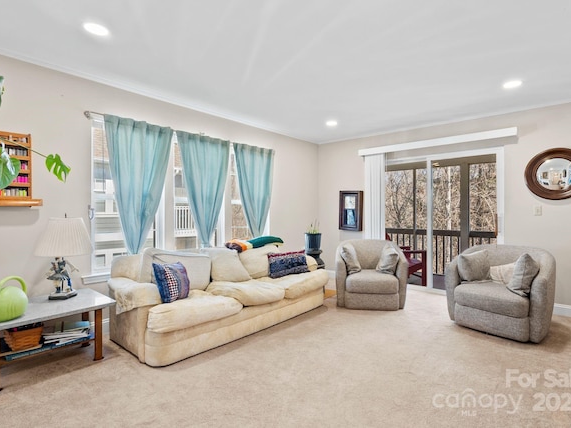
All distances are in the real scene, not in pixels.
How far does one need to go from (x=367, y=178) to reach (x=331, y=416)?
13.0 feet

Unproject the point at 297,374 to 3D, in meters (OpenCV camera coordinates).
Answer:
(0.09, 1.19, 2.46)

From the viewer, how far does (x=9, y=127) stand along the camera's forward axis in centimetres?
277

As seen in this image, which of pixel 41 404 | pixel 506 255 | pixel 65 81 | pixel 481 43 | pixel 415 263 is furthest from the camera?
pixel 415 263

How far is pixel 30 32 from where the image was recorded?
96.0 inches

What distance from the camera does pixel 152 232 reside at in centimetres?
379

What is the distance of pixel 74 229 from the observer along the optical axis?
2738mm

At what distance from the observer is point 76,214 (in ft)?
10.3

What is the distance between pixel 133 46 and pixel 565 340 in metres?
4.60

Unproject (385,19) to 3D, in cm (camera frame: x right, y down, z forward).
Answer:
(67, -131, 222)

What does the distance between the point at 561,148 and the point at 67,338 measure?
5.35m

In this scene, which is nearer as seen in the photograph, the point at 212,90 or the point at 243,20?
the point at 243,20

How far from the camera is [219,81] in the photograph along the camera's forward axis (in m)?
3.27

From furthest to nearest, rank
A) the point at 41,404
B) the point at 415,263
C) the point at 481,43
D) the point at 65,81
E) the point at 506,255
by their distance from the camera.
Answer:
the point at 415,263 → the point at 506,255 → the point at 65,81 → the point at 481,43 → the point at 41,404

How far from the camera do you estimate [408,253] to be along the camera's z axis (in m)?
5.40

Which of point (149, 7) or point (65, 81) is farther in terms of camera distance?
point (65, 81)

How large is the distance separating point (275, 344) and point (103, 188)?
7.58 feet

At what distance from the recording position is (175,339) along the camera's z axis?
2.63 metres

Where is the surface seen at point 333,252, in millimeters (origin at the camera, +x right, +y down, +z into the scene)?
(859, 687, 5905)

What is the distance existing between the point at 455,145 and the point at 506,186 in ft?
2.82

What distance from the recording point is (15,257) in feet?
9.19

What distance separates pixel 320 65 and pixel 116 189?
2.28 metres

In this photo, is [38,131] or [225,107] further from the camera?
[225,107]
